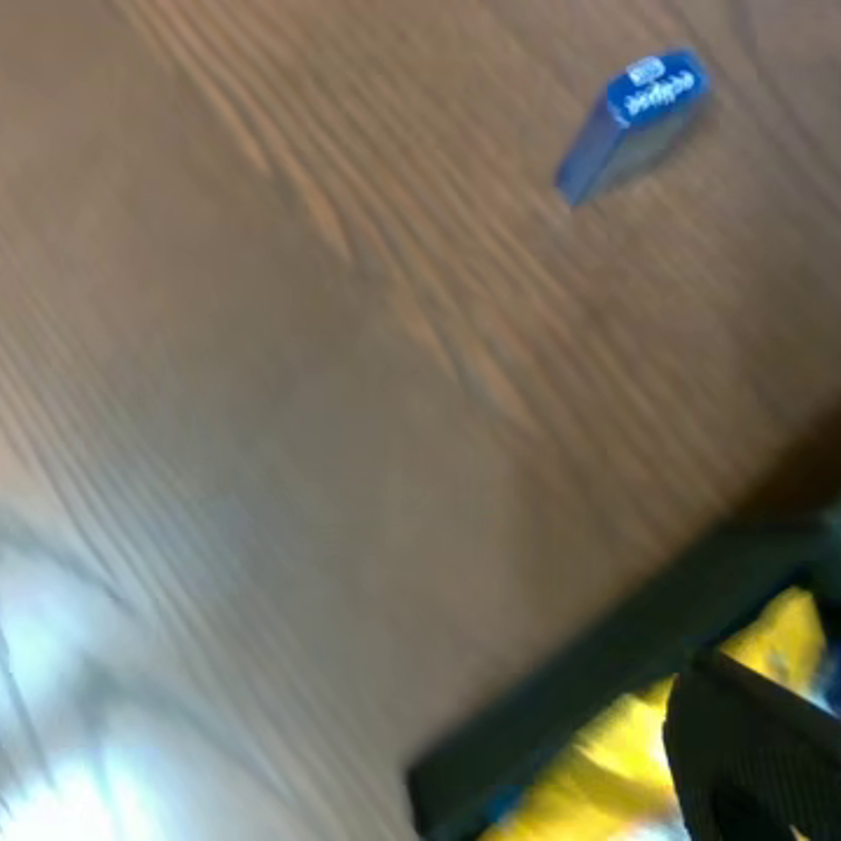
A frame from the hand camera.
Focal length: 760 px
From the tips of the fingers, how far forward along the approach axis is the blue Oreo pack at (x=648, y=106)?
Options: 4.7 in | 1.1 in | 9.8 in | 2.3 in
9.8 in
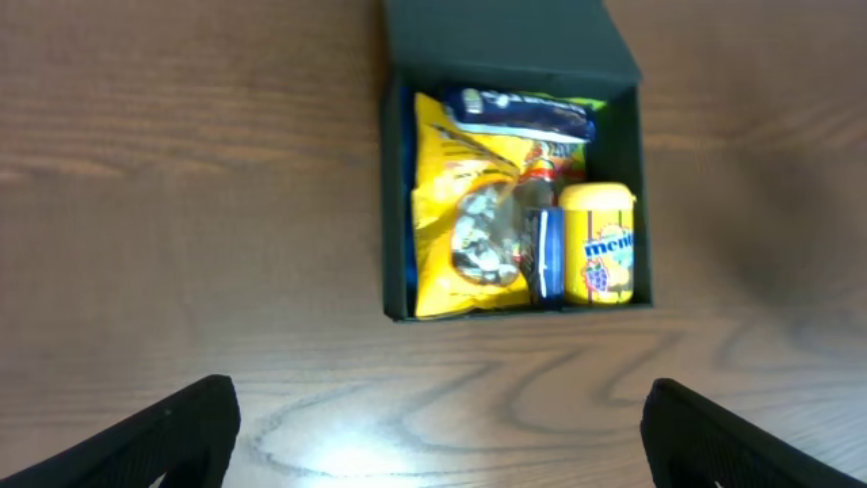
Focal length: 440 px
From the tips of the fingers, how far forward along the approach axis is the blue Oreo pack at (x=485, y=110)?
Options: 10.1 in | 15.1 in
10.1 in
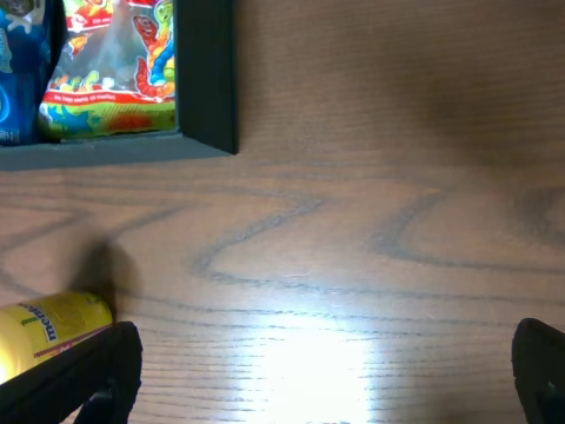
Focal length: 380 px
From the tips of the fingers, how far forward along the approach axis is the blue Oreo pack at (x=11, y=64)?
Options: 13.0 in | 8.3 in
8.3 in
